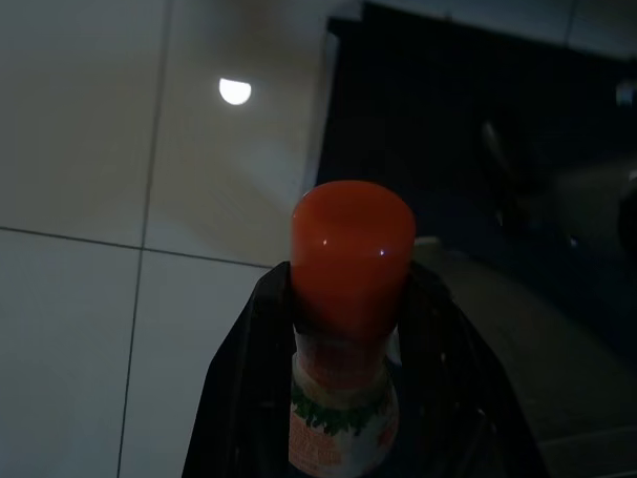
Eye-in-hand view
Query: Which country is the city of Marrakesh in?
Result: Marrakesh is in Morocco.
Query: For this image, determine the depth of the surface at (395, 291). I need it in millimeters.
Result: ~89 mm
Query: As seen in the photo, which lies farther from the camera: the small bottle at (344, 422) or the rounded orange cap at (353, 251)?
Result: the small bottle
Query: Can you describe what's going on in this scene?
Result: A bottle-like container with a rounded orange-red top and a printed label is seen from above, between the dark fingers of a gripper. Beneath it is a pale tiled floor on the left, while the right side is dark and hard to make out.
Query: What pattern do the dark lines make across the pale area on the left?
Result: A grid of large tiles
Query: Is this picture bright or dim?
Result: It's quite dim, with much of the right side lost in shadow.
